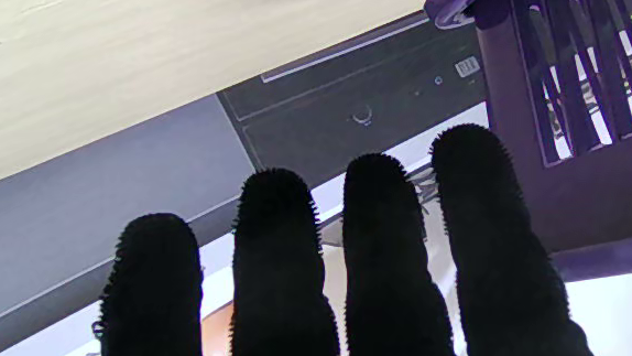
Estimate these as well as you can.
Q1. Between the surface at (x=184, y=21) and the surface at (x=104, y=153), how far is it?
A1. 22.3 cm

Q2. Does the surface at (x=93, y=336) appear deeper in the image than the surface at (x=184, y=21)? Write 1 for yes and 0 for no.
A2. 1

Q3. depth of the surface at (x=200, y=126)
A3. 53.7 cm

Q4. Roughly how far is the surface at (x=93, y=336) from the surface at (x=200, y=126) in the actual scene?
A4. 19.4 cm

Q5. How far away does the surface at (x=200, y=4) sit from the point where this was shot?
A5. 32.7 cm

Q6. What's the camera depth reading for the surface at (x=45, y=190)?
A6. 51.8 cm

